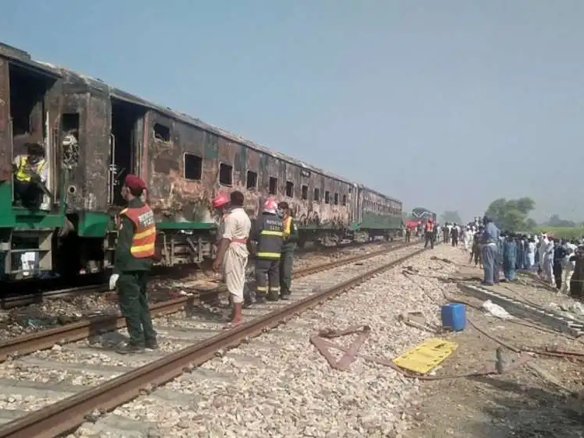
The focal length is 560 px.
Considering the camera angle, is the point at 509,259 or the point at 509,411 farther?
the point at 509,259

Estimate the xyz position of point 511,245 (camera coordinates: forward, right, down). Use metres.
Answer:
(16.76, 6.53, 0.77)

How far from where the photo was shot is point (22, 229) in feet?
22.8

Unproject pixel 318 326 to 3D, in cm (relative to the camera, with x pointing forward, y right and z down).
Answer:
(764, 35, 146)

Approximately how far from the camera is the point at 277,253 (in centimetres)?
892

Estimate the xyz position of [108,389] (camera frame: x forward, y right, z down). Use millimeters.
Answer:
(4090, -1343, 1246)

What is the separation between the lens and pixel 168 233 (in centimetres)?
1061

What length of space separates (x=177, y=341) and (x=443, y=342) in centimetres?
357

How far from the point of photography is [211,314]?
8069mm

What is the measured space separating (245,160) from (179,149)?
11.3ft

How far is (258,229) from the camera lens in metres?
9.04

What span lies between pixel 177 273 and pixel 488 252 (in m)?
7.74

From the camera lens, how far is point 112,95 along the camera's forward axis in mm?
8711

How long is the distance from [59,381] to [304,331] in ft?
11.1

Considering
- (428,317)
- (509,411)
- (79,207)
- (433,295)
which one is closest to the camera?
(509,411)

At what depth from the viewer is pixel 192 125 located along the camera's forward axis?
11.2m

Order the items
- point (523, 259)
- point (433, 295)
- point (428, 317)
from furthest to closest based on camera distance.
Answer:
point (523, 259) > point (433, 295) > point (428, 317)

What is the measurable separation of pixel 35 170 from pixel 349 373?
4757 millimetres

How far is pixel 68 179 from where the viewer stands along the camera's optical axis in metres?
8.04

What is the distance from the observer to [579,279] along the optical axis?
14.4 m

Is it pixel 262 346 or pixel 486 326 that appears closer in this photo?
pixel 262 346

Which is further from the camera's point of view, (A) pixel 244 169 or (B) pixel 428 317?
(A) pixel 244 169

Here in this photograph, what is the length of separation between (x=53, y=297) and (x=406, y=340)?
5.13 metres
